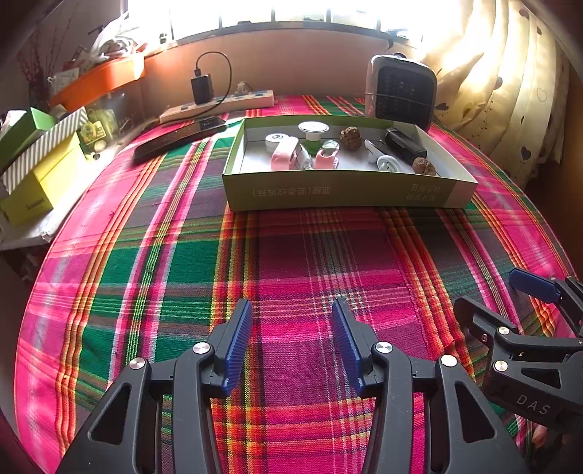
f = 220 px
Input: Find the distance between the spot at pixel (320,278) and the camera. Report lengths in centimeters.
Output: Around 14.1 centimeters
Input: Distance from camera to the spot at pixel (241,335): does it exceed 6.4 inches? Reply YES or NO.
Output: NO
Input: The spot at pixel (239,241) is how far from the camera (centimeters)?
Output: Around 16.1 centimeters
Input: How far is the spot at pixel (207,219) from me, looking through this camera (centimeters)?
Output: Around 17.7 centimeters
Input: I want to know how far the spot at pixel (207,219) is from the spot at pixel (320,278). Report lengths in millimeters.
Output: Around 105 millimeters
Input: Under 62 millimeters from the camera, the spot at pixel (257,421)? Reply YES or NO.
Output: NO
